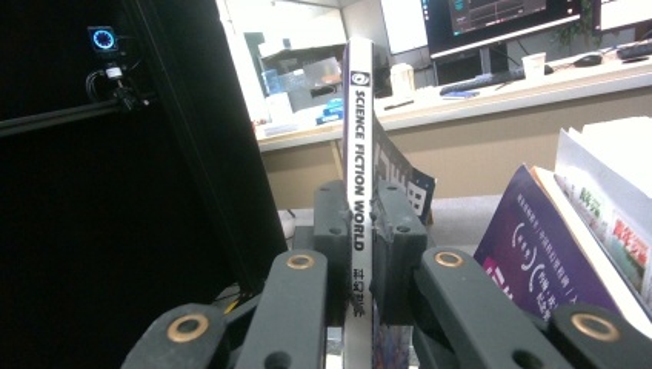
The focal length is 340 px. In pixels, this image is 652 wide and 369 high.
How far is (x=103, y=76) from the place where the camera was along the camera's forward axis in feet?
3.636

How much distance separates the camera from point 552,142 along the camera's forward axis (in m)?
1.211

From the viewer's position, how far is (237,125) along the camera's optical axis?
48.99 inches

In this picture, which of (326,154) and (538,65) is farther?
(326,154)

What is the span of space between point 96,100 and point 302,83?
4352 millimetres

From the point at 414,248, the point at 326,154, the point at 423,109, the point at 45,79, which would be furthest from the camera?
the point at 326,154

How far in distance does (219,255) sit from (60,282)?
25.48 inches

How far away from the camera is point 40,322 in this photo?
3.109 feet

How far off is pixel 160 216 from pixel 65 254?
0.339 metres

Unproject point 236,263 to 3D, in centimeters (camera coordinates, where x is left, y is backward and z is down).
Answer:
(40.3, -150.2, 35.3)

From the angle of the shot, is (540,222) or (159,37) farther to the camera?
(159,37)

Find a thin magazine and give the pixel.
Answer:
[359,116]

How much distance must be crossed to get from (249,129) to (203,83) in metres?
0.238

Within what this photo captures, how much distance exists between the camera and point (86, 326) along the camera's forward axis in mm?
1057

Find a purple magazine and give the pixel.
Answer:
[538, 246]

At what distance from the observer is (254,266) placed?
1522mm

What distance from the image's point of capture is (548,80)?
1.206 m

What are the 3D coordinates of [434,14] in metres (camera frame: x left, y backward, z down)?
(-0.512, -1.567, -0.805)

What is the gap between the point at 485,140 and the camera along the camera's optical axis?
1.295 meters
